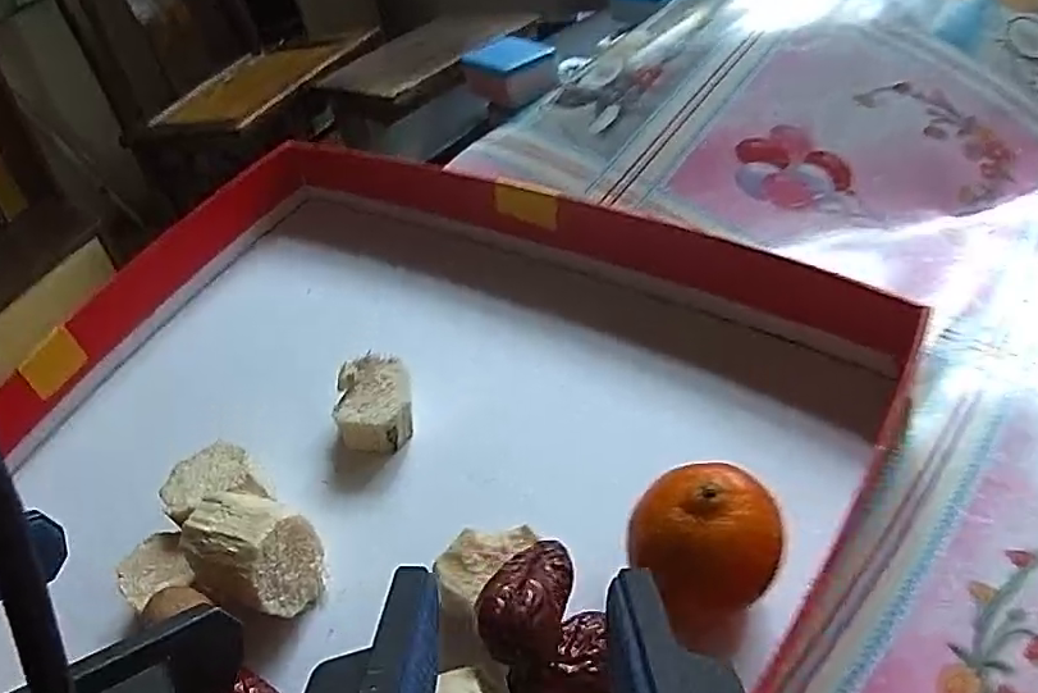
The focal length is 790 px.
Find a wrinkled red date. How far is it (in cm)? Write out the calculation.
Position in the image: (520, 605)
Opposite edges: (483, 591), (564, 611)
Apparent span = sqrt((564 - 483)^2 + (611 - 591)^2) = 83 px
Real span: about 1.7 cm
Distance = focal length * real span / apparent span = 790 * 1.7 / 83 = 16.2 cm
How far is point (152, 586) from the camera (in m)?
0.187
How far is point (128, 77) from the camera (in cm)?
143.7
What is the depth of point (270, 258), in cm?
31.0
